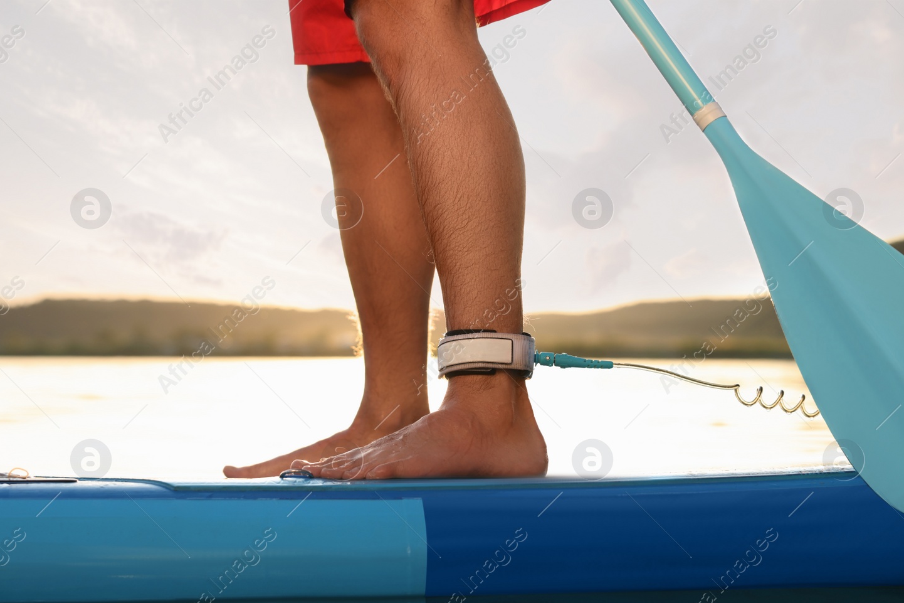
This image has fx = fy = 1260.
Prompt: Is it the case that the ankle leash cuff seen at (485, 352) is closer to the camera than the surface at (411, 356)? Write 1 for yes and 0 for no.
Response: 1

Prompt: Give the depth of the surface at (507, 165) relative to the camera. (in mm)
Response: 1225 millimeters

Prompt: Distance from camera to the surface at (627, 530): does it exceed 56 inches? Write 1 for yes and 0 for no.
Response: 0

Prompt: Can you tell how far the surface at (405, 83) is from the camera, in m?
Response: 1.246 meters

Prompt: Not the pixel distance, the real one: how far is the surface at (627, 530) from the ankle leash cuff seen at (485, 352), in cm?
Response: 22.2 centimeters

